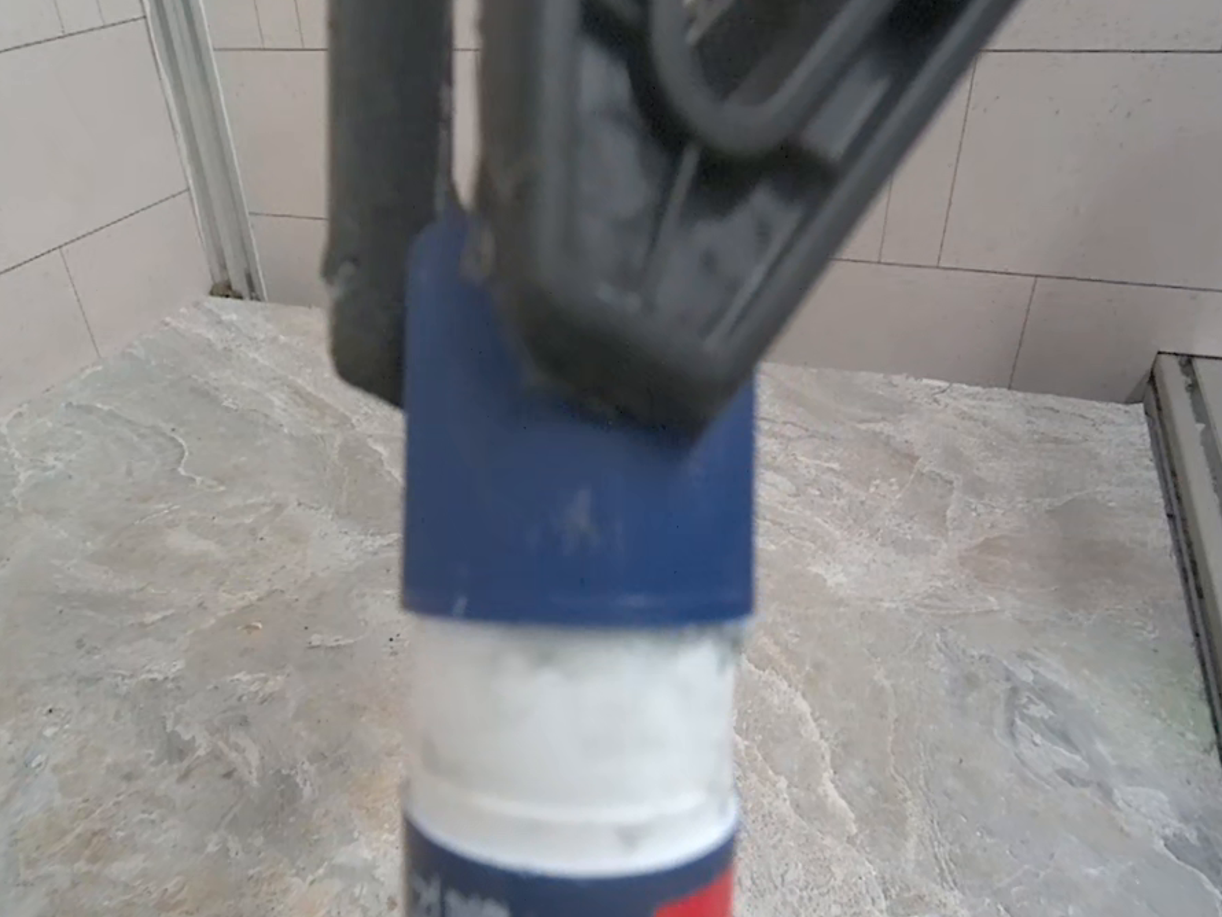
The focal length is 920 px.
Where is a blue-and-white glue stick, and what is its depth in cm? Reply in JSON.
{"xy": [574, 520], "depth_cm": 5.6}
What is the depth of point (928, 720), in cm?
37.3
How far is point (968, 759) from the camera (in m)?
0.356
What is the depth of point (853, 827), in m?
0.335
